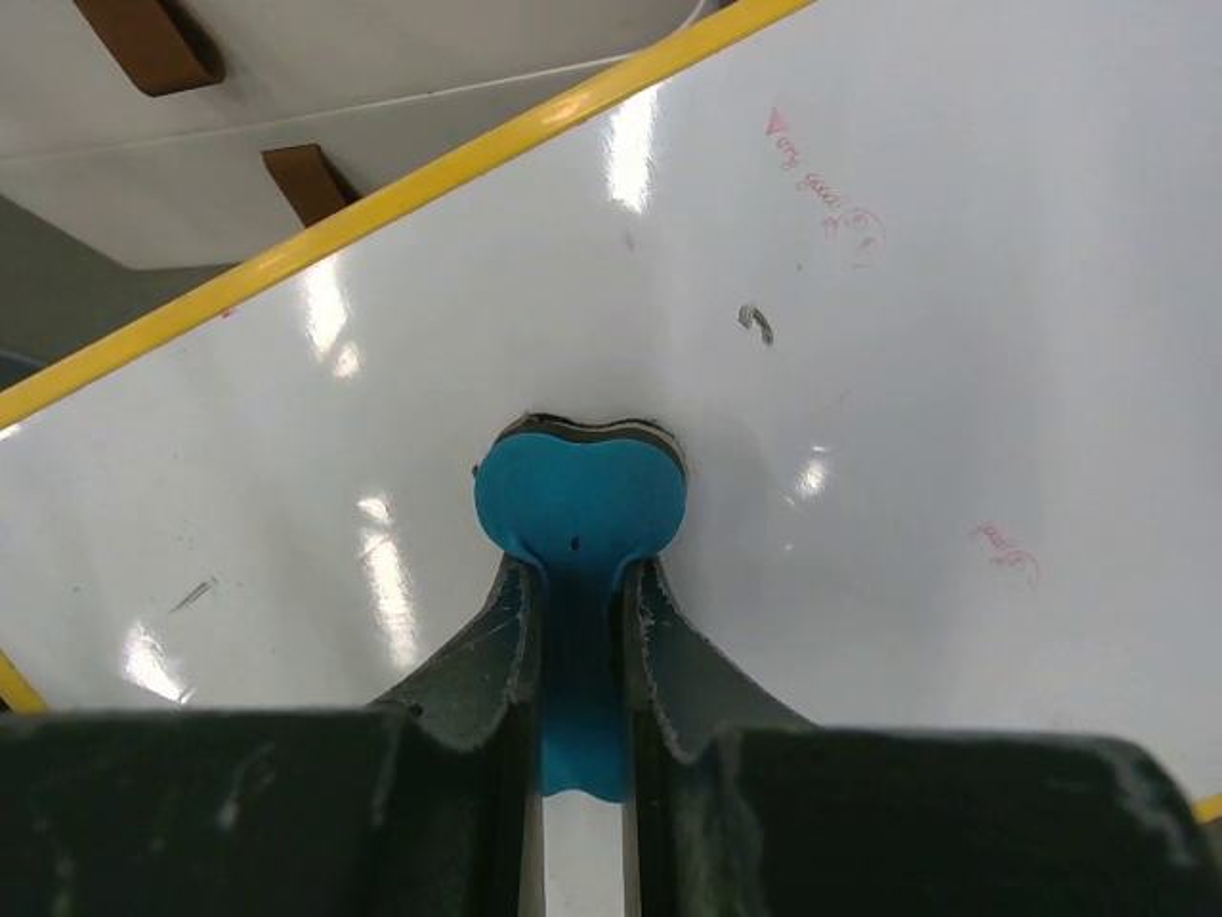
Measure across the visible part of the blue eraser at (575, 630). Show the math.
Real size ~ 6.4 cm
Opposite edges: (572, 789), (581, 424)
Size in the image = sqrt((581 - 572)**2 + (789 - 424)**2) = 365 px
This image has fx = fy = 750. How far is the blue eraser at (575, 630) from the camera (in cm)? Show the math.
Distance = focal length * real size / size in the image = 750 * 6.4 / 365 = 13.2 cm
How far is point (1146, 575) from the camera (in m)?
0.171
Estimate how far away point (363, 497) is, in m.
0.148
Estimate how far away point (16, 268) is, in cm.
33.2
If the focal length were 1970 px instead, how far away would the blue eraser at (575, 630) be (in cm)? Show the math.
Distance = focal length * real size / size in the image = 1970 * 6.4 / 365 = 34.5 cm
